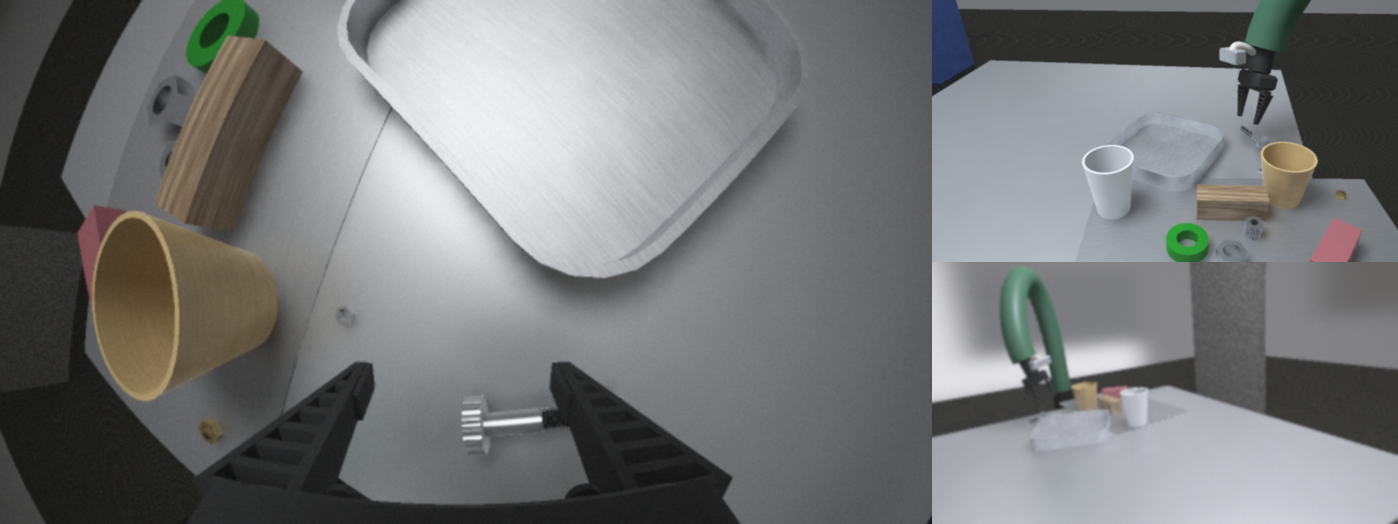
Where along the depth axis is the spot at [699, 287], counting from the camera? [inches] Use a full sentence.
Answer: The estimated depth of the spot at [699, 287] from the camera is 6.7 inches.
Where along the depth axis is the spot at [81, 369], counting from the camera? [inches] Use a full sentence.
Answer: The estimated depth of the spot at [81, 369] from the camera is 47.8 inches.
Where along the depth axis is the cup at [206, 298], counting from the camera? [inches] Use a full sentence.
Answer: The estimated depth of the cup at [206, 298] from the camera is 5.5 inches.
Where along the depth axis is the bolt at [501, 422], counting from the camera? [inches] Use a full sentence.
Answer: The estimated depth of the bolt at [501, 422] from the camera is 6.5 inches.
